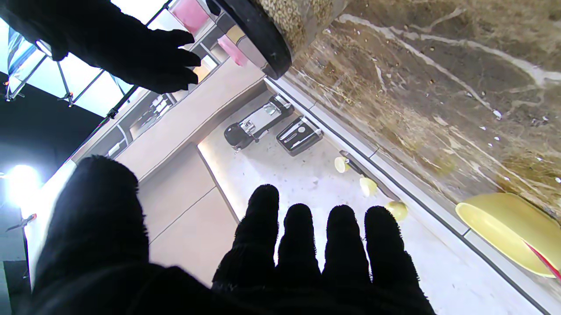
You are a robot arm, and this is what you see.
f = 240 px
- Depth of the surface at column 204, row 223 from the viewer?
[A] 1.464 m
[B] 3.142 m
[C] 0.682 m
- [C] 0.682 m
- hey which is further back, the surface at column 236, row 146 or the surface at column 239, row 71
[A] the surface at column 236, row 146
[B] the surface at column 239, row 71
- [B] the surface at column 239, row 71
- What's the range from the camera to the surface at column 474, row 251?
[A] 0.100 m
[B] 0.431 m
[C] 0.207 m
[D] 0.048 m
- [B] 0.431 m
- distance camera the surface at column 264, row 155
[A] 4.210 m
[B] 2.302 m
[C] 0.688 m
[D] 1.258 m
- [C] 0.688 m
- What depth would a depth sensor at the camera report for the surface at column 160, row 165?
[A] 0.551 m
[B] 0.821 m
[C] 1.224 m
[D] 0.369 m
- [B] 0.821 m
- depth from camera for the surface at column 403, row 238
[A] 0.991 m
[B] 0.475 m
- [B] 0.475 m
